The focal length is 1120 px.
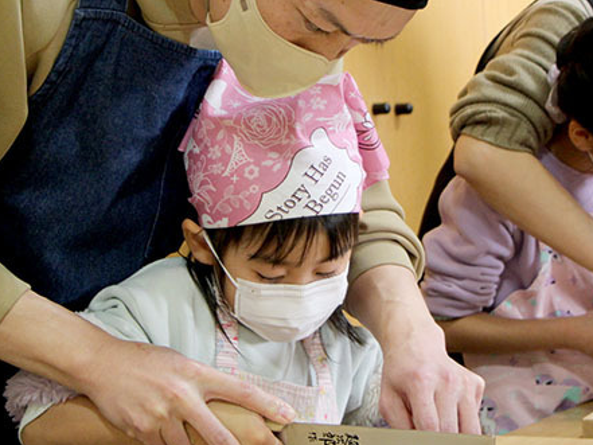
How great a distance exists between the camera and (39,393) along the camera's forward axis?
115cm

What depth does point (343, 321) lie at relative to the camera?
4.79ft

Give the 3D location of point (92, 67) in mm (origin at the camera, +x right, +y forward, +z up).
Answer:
(-210, 1147, 159)

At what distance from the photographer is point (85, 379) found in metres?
1.08

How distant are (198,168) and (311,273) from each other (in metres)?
0.18

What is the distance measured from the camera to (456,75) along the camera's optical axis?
3.09 meters

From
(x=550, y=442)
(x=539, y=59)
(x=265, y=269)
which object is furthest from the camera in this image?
(x=539, y=59)

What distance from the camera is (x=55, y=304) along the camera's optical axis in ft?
3.61

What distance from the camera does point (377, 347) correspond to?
148 centimetres

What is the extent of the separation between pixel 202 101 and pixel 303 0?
25cm

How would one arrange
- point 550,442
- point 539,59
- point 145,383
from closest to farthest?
point 145,383, point 550,442, point 539,59

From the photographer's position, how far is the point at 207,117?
4.24 ft

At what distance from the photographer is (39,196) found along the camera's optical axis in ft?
3.82

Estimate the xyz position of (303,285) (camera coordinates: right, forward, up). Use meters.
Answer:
(0.01, 1.30, -0.07)

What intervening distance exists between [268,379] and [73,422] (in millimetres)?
305

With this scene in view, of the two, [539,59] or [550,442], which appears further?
[539,59]

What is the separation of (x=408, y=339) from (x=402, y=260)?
5.7 inches

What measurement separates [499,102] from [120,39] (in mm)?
907

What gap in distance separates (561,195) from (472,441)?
2.59ft

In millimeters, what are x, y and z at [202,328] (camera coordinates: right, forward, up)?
(-113, 1348, -127)

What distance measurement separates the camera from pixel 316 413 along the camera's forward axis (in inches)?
54.0

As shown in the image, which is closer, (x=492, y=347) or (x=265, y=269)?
(x=265, y=269)

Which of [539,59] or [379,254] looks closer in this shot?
[379,254]
